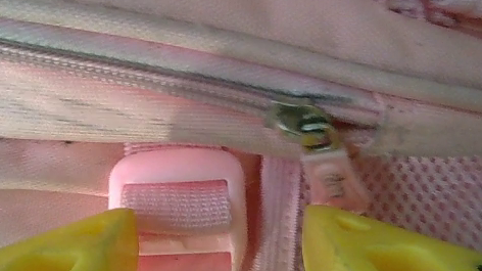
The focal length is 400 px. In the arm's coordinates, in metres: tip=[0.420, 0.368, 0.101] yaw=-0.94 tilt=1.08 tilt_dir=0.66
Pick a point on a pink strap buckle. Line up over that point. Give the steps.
Pink strap buckle: pixel (180, 228)
Where the gripper would land: (219, 228)
Error right in the picture ≈ -0.008 m
Error up in the picture ≈ 0.000 m
Picture right, in the arm's axes = (cos(yaw), sin(yaw)) = (cos(-0.94), sin(-0.94)) = (0.590, -0.808)
Picture up, in the arm's axes = (-sin(yaw), cos(yaw)) = (0.808, 0.590)
Move = error right × picture right + error up × picture up = -0.008 × (0.590, -0.808) + 0.000 × (0.808, 0.590) = (-0.005, 0.006) m
Target = tip + move = (0.420, 0.368) + (-0.005, 0.006) = (0.415, 0.374) m
Length of the move = √((-0.005)² + 0.006²) = 0.008 m
Lined up before moving (within 0.02 m)? 0.008 < 0.02, so yes
